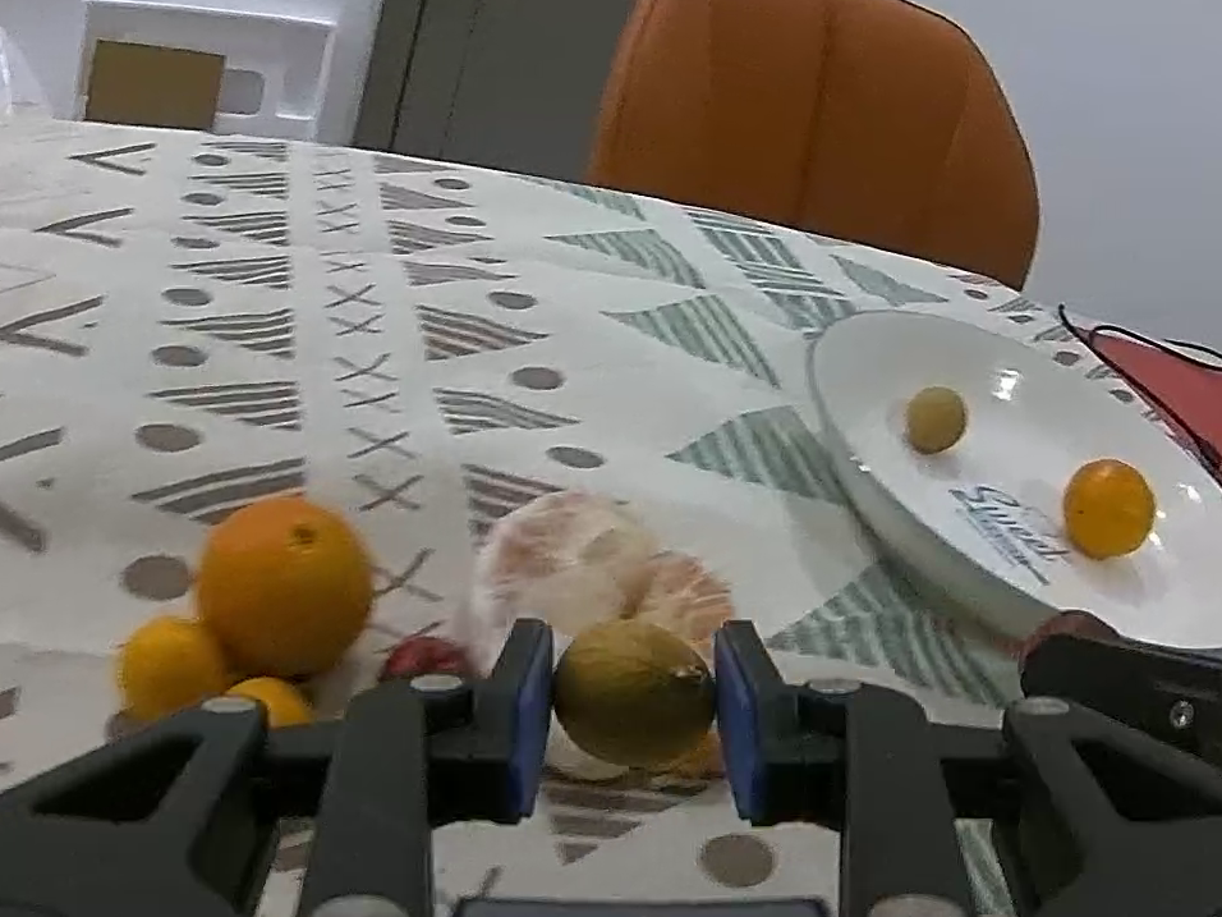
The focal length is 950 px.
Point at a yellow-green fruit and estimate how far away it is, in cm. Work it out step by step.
Location: (634, 691)
Opposite edges: (620, 768), (649, 622)
Size in pixels = √((649 - 620)² + (768 - 622)²) = 149 px
Actual size ≈ 2.2 cm
Depth = focal length · actual size / size in pixels = 950 · 2.2 / 149 = 14.0 cm
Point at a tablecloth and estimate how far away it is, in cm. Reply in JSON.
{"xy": [12, 358], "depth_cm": 25.1}
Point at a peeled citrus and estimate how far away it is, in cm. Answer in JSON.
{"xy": [600, 563], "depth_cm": 24.2}
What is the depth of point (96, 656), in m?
0.184
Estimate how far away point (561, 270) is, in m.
0.413
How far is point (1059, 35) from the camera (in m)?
1.219
